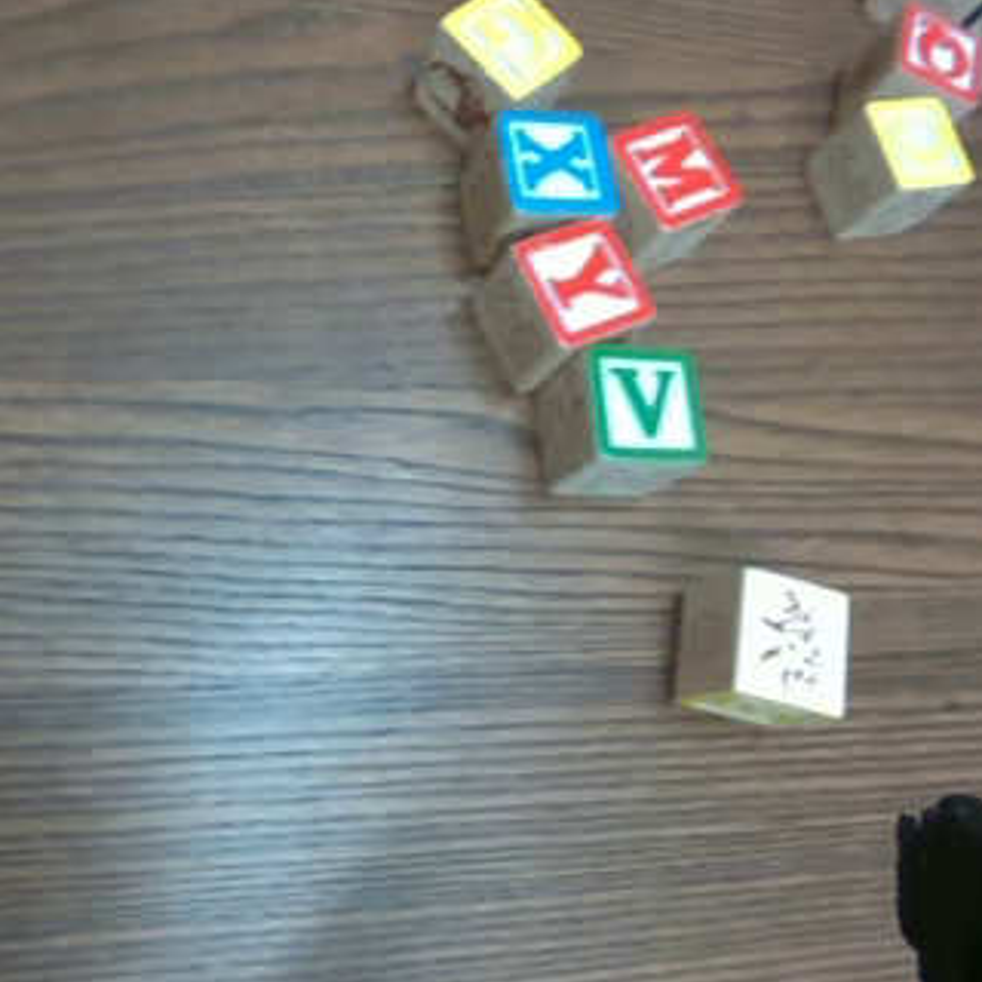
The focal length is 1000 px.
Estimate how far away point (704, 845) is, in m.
0.246
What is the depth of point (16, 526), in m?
0.225
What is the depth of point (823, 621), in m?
0.237
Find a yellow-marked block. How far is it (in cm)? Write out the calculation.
Position in the image: (504, 50)
Edge pixels: (438, 121), (548, 11)
Size in the image = √((548 - 438)² + (121 - 11)²) = 156 px
Real size ≈ 4.1 cm
Depth = focal length · real size / size in the image = 1000 · 4.1 / 156 = 26.3 cm
